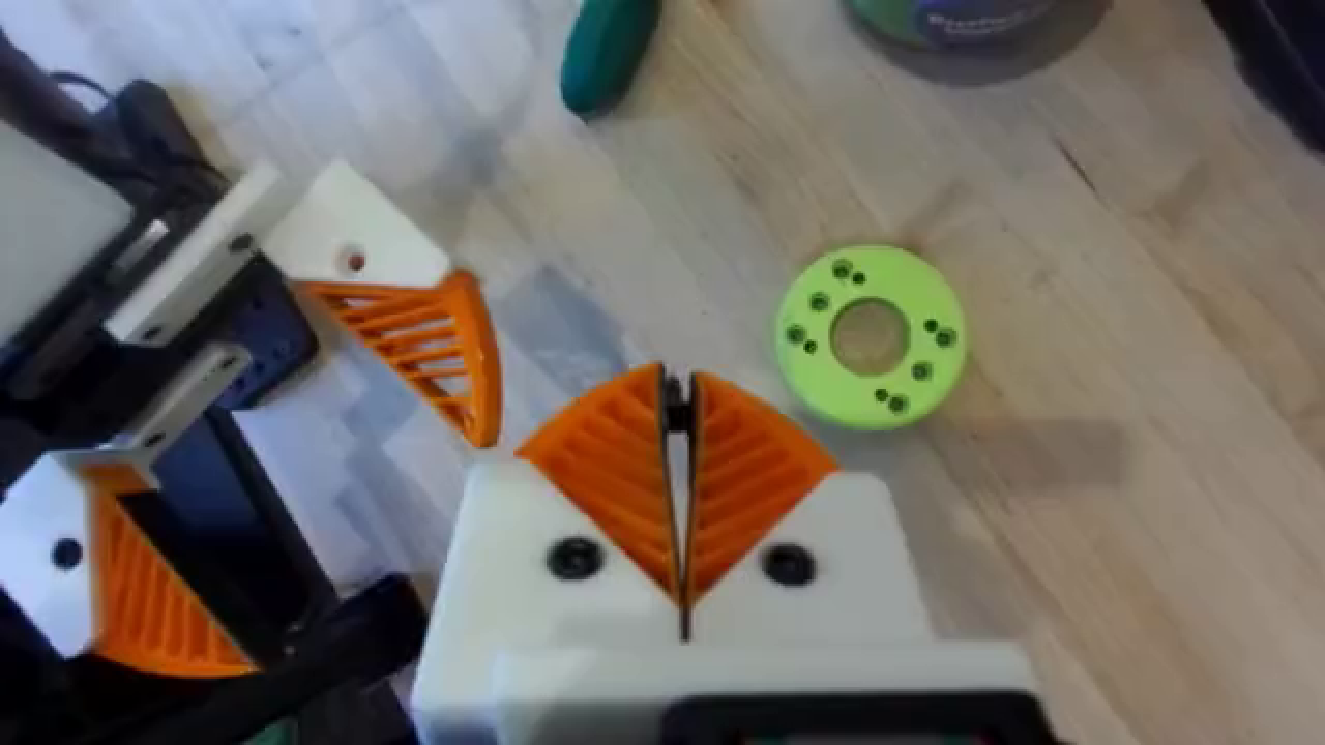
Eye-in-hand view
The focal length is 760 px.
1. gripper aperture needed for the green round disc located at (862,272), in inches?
3.5 inches
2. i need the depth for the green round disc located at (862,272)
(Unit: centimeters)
36.3 centimeters
